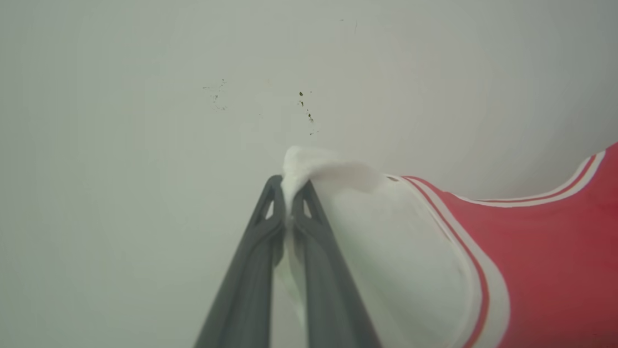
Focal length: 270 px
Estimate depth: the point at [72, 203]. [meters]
Around 0.308 meters
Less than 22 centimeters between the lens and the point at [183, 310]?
No
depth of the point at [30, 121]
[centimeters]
Around 29.5 centimeters
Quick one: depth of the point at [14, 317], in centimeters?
Around 30.1 centimeters
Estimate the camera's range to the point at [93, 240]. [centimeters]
Around 31.4 centimeters
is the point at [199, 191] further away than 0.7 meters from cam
No
